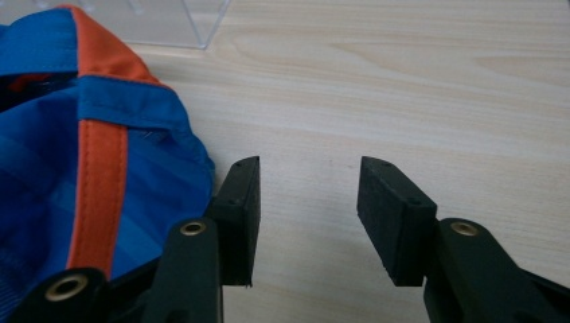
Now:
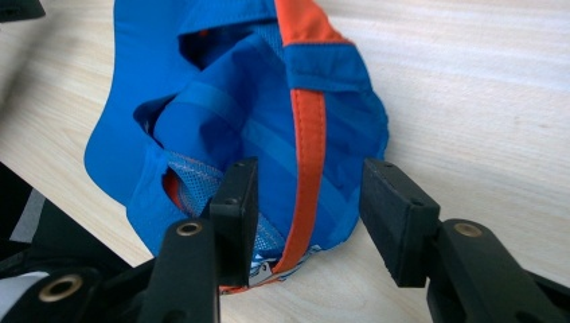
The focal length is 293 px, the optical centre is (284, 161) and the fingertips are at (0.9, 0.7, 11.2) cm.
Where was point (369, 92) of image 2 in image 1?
[187, 133]
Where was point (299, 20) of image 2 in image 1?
[104, 58]
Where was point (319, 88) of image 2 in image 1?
[120, 122]
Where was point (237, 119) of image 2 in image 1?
[40, 179]
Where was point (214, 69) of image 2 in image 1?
[8, 116]
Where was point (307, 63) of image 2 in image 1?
[107, 97]
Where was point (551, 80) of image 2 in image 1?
[350, 130]
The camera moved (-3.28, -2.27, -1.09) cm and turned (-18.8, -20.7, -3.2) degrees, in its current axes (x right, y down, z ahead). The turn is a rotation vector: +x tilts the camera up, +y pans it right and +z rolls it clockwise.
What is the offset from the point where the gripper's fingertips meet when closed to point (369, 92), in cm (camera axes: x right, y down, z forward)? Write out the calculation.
Same point in image 1: (187, 133)
Lens distortion: small
With the camera's turn undone = (187, 133) rotated by (18.8, 20.7, 3.2) degrees = (298, 30)
Shift in x = 298 - 369 = -71 px
Pixels from centre = 298 - 284 = 14 px
Depth = (focal length * move right - pixels from centre * move ahead) / shift = (293 * (-3.28) - 14 * (-1.09)) / (-71) = (-961.04 - (-15.26)) / (-71) = -945.78 / (-71) = 13.3 cm
Right of the camera = (x - centre x) * depth / focal length = (369 - 284) * 13.3 / 293 = 3.9 cm
Down from the camera = (y - centre y) * depth / focal length = (92 - 161) * 13.3 / 293 = -3.1 cm
From the fingertips = (right, down, depth) - fingertips = (3.9, -3.1, 13.3) - (0.9, 0.7, 11.2) = (3.0, -3.8, 2.1) cm
Between the fingers? no
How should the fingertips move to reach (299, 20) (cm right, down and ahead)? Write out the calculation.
Same point in image 1: (104, 58)
Lens distortion: small
With the camera's turn undone = (104, 58) rotated by (18.8, 20.7, 3.2) degrees = (218, -51)
Shift in x = 218 - 299 = -81 px
Pixels from centre = 218 - 284 = -66 px
Depth = (focal length * move right - pixels from centre * move ahead) / shift = (293 * (-3.28) - (-66) * (-1.09)) / (-81) = (-961.04 - 71.94) / (-81) = -1032.98 / (-81) = 12.8 cm
Right of the camera = (x - centre x) * depth / focal length = (299 - 284) * 12.8 / 293 = 0.7 cm
Down from the camera = (y - centre y) * depth / focal length = (20 - 161) * 12.8 / 293 = -6.2 cm
From the fingertips = (right, down, depth) - fingertips = (0.7, -6.2, 12.8) - (0.9, 0.7, 11.2) = (-0.2, -6.9, 1.6) cm
Between the fingers? no
